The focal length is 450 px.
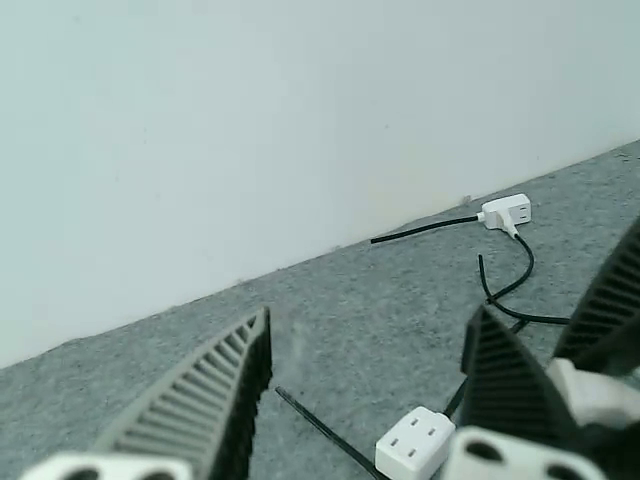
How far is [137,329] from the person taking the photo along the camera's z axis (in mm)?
468

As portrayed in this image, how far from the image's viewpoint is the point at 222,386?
0.305ft

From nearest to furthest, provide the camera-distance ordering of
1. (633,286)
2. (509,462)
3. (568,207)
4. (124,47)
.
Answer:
(509,462) → (633,286) → (124,47) → (568,207)

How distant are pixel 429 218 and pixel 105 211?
37.3 cm

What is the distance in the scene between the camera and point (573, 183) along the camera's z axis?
0.58m

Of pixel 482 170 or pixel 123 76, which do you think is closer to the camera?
pixel 123 76

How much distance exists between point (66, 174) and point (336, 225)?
28.6 centimetres

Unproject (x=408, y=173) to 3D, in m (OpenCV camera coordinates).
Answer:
(0.112, -0.082, 0.557)

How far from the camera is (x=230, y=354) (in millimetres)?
103

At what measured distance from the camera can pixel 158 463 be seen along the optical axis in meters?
0.07

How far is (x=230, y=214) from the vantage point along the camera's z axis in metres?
0.49

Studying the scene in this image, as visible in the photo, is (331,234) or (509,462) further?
(331,234)

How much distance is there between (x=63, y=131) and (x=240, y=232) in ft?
0.63

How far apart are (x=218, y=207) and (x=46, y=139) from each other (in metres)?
0.17

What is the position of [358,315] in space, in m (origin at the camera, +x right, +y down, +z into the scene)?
(0.038, 0.070, 0.419)

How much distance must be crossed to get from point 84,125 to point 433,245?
0.37 meters

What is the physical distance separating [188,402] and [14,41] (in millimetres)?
409

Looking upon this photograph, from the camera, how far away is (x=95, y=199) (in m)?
0.43

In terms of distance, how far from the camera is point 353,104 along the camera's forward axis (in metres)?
0.50

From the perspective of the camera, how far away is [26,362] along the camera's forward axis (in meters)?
0.45

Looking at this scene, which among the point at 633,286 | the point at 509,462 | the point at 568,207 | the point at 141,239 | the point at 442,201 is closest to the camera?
the point at 509,462

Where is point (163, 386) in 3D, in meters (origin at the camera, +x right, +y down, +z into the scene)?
(-0.031, 0.030, 0.092)

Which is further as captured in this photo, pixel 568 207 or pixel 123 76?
pixel 568 207
